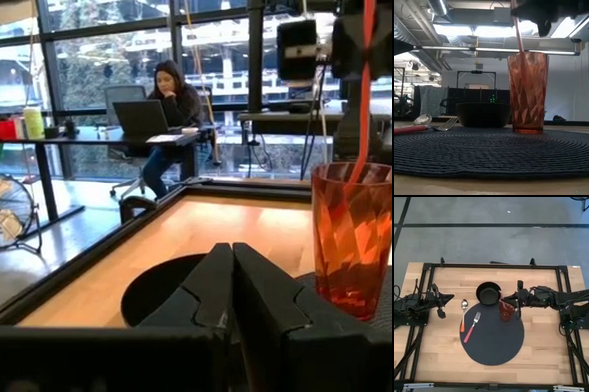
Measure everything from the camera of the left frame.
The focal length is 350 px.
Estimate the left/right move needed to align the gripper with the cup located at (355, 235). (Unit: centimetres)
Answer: 14.0 centimetres to the right
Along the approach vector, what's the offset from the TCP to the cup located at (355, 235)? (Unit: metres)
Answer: ~0.206 metres
